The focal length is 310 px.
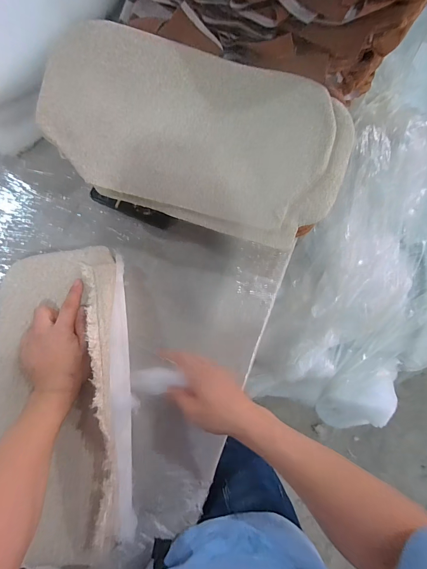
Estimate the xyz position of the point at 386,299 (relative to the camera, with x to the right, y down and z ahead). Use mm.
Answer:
(401, 35, 714)

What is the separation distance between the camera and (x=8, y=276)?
1.678 feet

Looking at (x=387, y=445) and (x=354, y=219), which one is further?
(x=387, y=445)

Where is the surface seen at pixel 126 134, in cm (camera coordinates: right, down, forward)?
(-13.9, -24.0, 49.3)

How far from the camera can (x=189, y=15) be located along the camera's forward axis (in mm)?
507

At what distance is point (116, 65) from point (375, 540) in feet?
2.364

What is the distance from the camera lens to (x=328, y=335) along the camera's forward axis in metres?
0.754

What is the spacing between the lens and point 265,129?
495mm

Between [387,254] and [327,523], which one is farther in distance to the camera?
[387,254]

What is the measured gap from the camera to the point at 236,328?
0.544 m

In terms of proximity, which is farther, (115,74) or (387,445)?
(387,445)

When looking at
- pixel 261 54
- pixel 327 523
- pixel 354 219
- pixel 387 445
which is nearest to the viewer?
pixel 327 523

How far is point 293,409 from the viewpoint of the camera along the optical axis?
1.174 meters

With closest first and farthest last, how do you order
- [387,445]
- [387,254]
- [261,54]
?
[261,54] < [387,254] < [387,445]

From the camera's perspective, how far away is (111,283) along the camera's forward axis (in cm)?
49.0

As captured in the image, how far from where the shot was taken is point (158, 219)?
57.7 centimetres

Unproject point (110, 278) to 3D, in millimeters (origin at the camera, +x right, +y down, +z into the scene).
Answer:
(-165, -9, 492)

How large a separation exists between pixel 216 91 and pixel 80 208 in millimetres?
325

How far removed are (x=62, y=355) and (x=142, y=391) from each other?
0.132 m

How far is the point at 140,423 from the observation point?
519 millimetres

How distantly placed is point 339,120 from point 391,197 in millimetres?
225

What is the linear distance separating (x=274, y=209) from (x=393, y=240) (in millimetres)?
337

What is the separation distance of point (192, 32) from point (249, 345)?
1.765 ft
